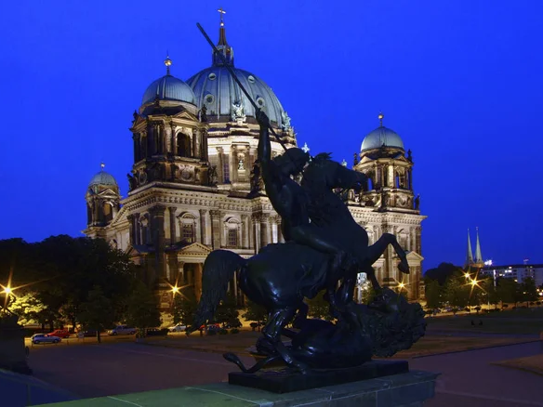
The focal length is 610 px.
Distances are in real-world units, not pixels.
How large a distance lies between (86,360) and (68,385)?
9.92 m

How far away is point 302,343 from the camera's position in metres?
9.20

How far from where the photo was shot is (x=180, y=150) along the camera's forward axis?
251 feet

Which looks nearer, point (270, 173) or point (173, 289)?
point (270, 173)

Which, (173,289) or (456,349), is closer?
(456,349)

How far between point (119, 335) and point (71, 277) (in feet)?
25.4

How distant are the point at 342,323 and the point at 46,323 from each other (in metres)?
67.1

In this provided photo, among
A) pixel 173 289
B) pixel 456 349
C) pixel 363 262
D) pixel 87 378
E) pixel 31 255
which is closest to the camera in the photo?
pixel 363 262

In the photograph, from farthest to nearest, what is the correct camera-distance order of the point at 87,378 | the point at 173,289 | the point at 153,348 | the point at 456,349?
the point at 173,289, the point at 153,348, the point at 456,349, the point at 87,378

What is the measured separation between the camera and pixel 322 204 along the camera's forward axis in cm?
1028

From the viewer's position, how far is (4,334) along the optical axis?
984 inches

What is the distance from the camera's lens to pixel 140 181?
7410cm

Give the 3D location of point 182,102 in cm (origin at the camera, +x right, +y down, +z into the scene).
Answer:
(-1110, -1262, 7573)

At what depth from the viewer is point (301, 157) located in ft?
34.8

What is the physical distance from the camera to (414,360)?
28.2 m

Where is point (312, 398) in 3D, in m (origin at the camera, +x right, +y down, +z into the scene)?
(0.55, 2.58, 8.03)

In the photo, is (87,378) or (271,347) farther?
(87,378)

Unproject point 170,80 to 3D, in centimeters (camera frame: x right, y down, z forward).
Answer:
(-1270, -1551, 7623)

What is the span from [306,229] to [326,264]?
66cm

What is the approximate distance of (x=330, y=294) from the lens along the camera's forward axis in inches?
398

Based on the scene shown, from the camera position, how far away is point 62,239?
58907 millimetres

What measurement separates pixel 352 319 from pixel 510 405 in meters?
10.1

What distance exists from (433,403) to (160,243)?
2182 inches
